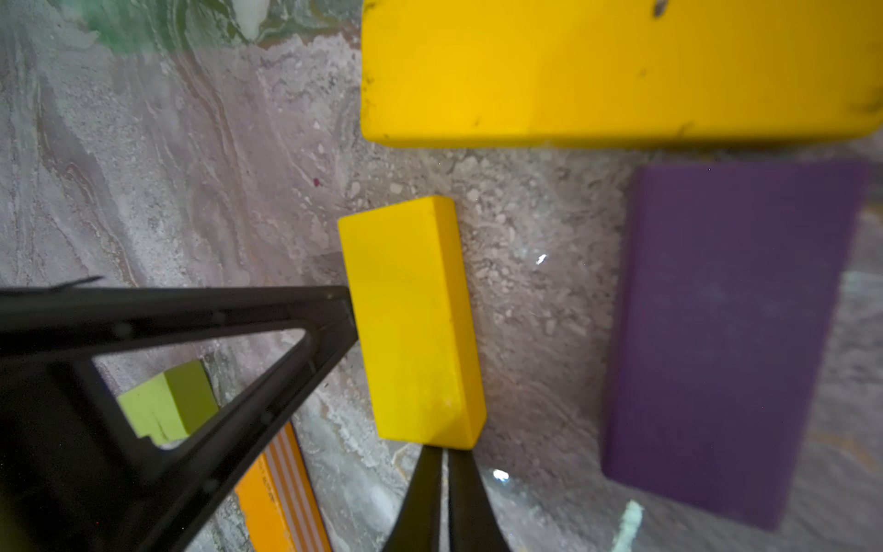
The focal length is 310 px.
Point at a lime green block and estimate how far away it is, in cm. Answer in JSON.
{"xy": [170, 405], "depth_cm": 14.0}
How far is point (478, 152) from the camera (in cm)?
8.1
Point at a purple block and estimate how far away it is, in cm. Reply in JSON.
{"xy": [740, 236], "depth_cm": 5.1}
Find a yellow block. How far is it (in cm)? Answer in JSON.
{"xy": [403, 257], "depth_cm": 7.8}
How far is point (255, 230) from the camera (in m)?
0.122
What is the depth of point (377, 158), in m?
0.094
